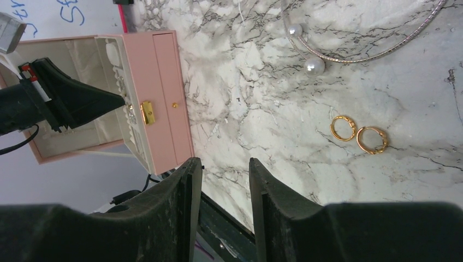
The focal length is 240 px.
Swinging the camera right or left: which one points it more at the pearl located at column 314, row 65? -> right
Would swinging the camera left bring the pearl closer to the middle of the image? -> no
